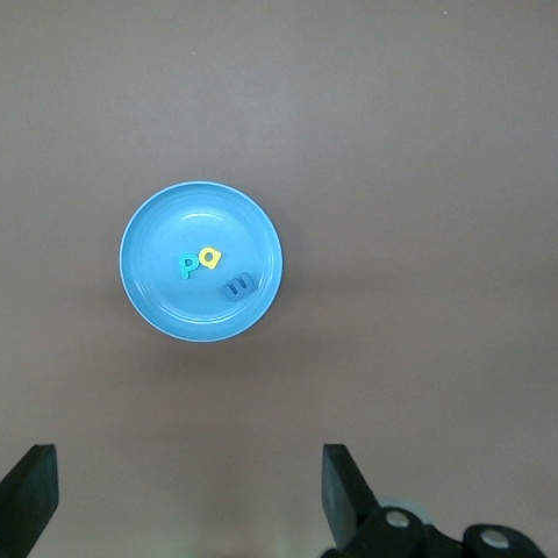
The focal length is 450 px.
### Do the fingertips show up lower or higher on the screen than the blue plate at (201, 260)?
lower

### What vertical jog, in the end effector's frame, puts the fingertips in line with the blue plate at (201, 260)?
5.6 centimetres up

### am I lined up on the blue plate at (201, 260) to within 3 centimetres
no

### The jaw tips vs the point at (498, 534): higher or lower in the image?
higher

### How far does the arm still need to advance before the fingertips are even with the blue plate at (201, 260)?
about 40.3 centimetres

